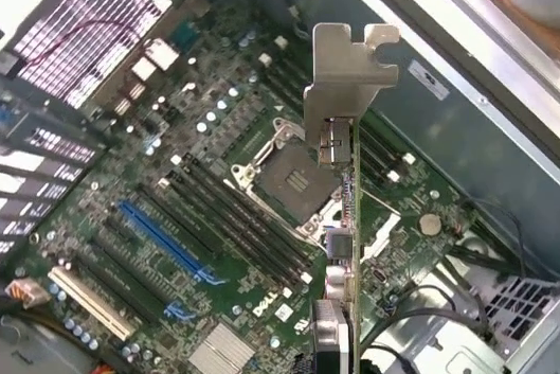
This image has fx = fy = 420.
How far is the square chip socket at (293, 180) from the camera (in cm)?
37.2
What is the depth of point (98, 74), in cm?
31.7
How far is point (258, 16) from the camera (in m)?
0.365
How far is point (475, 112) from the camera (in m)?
0.236
